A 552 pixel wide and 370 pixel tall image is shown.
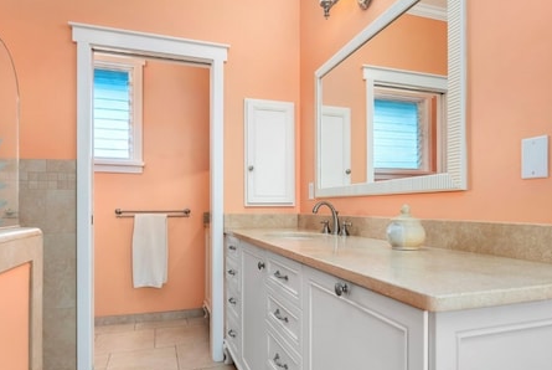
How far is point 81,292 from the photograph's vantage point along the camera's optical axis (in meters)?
1.97

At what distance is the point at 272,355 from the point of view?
4.34ft

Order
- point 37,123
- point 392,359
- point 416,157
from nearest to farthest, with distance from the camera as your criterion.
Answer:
point 392,359 → point 416,157 → point 37,123

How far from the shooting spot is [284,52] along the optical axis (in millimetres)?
2578

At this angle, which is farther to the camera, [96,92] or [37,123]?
[96,92]

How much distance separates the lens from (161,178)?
9.86ft

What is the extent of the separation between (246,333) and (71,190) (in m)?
1.34

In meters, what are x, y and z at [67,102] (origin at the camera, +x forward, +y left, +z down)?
(2.07, 1.26, -0.49)

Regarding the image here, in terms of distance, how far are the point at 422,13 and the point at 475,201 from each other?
79cm

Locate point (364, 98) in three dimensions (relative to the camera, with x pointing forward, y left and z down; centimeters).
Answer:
(178, -45, -44)

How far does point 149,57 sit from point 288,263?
5.85 ft

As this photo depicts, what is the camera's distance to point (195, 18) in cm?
237

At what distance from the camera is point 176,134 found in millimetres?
3074

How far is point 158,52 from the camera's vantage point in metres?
2.25

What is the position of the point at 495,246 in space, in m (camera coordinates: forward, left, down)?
(1.03, -0.67, 0.19)

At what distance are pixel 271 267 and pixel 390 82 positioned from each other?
3.27ft

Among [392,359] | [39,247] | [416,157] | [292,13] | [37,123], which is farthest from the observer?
[292,13]

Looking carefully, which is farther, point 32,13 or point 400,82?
point 32,13

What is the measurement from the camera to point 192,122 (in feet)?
10.3

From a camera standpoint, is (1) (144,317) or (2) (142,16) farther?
(1) (144,317)

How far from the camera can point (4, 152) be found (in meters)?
1.22

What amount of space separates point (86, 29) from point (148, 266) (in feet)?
5.90

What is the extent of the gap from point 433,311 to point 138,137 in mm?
2873
